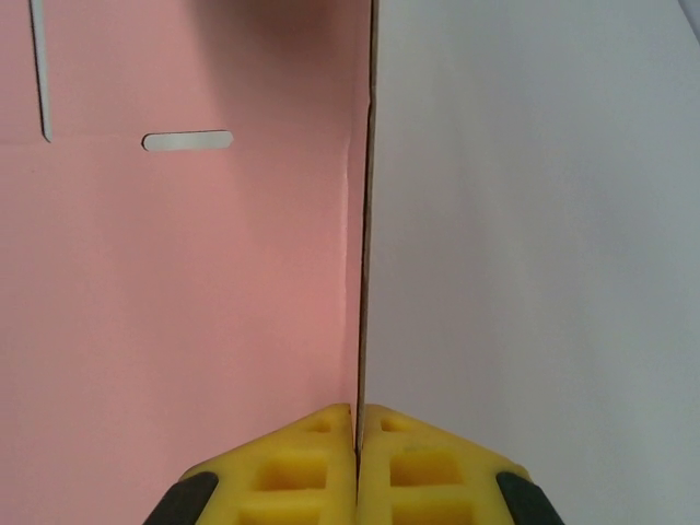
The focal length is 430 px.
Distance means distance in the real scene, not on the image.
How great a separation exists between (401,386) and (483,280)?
0.315 ft

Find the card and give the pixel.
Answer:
(187, 275)

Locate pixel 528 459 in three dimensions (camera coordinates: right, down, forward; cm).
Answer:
(11.2, 12.6, 26.9)

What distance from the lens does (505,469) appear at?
6.5 cm

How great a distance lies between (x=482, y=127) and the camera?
34.4cm

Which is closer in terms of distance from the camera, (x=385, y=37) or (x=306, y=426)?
(x=306, y=426)

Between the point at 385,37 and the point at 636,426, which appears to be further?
the point at 385,37

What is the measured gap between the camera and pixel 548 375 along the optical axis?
11.39 inches

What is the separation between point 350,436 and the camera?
0.08 meters

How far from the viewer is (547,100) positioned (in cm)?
36.9

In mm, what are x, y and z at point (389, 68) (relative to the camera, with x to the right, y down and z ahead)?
(30, -155, 341)

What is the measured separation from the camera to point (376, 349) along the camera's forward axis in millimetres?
269

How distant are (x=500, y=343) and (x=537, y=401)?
44 mm

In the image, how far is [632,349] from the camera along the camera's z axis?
1.018 ft

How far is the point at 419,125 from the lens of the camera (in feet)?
1.08

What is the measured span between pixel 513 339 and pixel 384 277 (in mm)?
99

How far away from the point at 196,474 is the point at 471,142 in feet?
1.06

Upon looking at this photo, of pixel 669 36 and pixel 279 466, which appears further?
pixel 669 36
